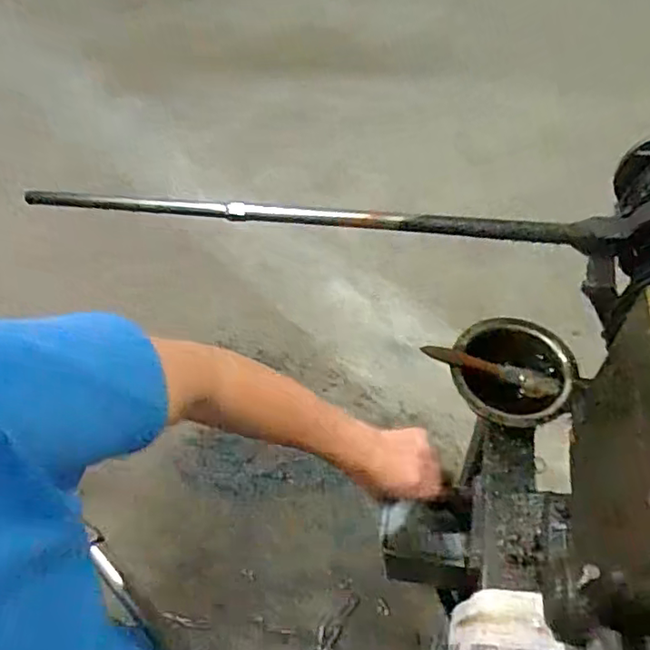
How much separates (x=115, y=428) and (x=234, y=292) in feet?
4.756

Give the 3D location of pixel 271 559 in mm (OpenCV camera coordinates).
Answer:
(-116, 514, 1308)

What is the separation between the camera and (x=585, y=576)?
1.381 ft

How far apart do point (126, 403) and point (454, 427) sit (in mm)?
1295

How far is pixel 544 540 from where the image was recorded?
1.963ft

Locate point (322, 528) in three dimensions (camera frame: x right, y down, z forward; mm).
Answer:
(-5, 453, 1326)

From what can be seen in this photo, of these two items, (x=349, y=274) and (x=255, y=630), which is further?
(x=349, y=274)

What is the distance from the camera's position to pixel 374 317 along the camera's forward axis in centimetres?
180.4

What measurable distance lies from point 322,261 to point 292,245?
0.101 meters

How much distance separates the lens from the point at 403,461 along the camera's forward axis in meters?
0.595

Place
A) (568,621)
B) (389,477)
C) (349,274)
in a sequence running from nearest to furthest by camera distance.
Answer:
1. (568,621)
2. (389,477)
3. (349,274)

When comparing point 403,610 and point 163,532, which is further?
point 163,532

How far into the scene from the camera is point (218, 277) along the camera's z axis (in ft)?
5.983

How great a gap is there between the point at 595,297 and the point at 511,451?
8.58 inches

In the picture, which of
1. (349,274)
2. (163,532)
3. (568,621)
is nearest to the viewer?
(568,621)

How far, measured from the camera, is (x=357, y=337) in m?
1.586

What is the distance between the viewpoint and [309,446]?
53.4 centimetres

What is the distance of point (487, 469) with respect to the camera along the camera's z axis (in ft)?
2.181

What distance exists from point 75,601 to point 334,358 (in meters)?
1.305

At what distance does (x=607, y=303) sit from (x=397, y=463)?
0.803 ft

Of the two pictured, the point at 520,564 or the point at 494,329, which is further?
the point at 494,329

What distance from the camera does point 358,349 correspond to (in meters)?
1.570

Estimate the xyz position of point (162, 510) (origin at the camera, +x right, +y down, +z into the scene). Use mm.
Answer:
(-371, 425, 1366)
